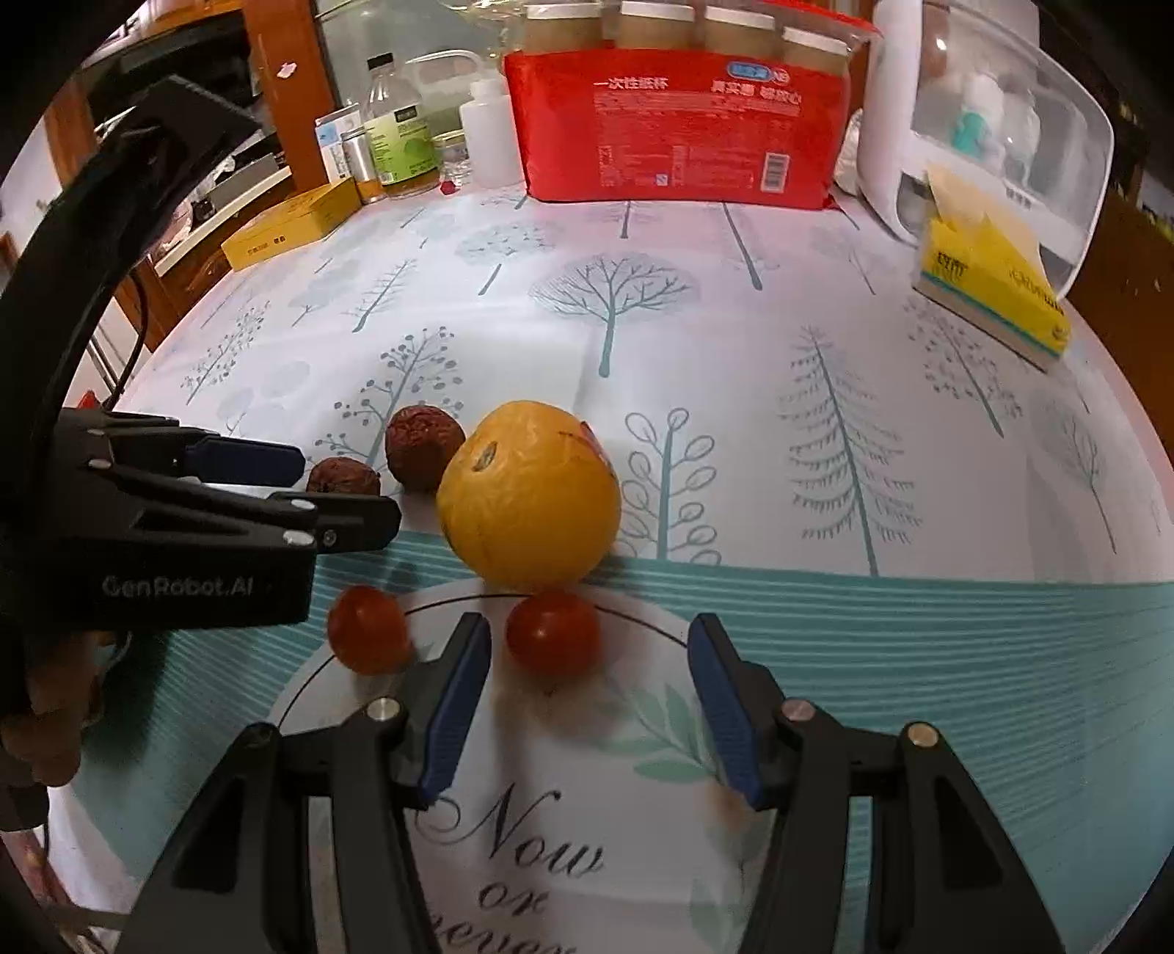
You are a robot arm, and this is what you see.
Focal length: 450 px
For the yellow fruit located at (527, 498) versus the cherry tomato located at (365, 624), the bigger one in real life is the yellow fruit.
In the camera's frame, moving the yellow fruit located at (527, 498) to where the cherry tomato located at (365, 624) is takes 5.2 centimeters to the left, 3.7 centimeters down and 0.8 centimeters forward.
